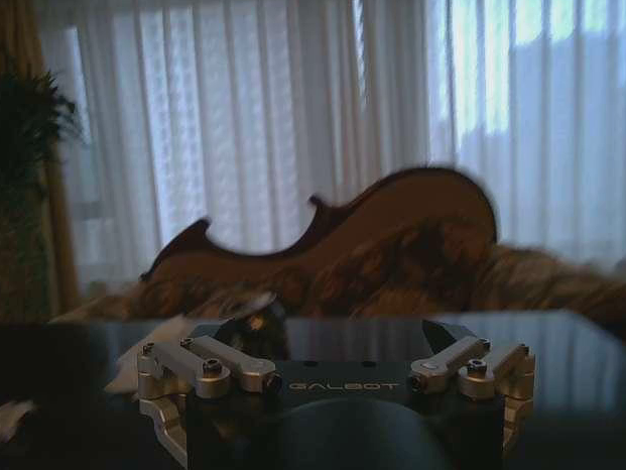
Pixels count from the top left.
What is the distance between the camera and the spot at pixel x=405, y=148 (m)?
It's roughly 2.402 m from the lens.
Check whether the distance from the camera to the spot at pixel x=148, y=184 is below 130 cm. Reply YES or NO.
NO.
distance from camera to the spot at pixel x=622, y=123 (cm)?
It's roughly 226.0 cm from the lens.
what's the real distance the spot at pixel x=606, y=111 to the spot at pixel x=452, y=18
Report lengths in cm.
roughly 103.8 cm
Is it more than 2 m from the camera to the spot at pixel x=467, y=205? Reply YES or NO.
NO.
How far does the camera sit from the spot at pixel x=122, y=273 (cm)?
The spot at pixel x=122, y=273 sits about 264.8 cm away.
